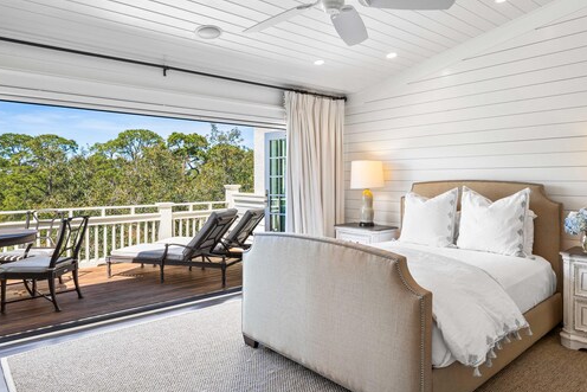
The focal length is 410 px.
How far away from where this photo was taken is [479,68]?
4.00 m

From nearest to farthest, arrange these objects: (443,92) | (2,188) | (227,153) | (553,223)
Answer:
(553,223)
(443,92)
(2,188)
(227,153)

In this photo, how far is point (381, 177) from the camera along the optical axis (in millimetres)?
4778

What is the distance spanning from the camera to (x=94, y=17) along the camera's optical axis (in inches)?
115

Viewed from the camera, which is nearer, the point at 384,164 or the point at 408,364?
the point at 408,364

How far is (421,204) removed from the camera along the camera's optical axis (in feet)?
13.0

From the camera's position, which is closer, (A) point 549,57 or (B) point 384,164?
(A) point 549,57

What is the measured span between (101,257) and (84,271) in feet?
2.16

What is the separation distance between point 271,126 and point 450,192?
2367mm

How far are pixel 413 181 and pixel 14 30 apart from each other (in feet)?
13.0

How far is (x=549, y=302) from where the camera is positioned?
3.12m

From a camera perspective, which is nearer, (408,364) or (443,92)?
(408,364)

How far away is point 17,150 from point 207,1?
6734mm

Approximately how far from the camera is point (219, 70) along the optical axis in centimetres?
419

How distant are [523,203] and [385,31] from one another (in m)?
1.93

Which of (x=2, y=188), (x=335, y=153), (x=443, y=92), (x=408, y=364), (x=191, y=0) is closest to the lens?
(x=408, y=364)

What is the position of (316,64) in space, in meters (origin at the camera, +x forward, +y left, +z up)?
(4.30, -0.25, 1.42)

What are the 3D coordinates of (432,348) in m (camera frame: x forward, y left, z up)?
(1.97, -0.67, -0.73)

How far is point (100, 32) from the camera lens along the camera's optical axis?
316cm

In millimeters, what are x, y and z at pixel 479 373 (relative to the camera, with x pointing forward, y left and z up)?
(2126, -970, -920)

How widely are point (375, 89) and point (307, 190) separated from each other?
1.54 metres

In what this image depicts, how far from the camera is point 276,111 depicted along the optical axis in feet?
16.0

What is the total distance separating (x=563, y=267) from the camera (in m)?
3.01
